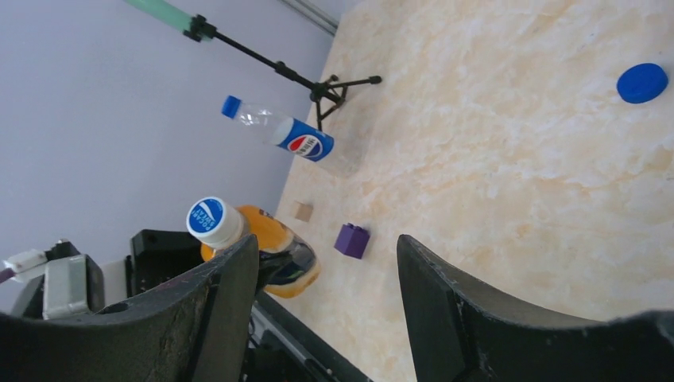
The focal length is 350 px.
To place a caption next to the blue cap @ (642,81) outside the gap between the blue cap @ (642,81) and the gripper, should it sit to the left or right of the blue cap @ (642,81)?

right

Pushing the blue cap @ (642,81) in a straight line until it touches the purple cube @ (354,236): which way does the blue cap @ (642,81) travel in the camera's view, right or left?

left

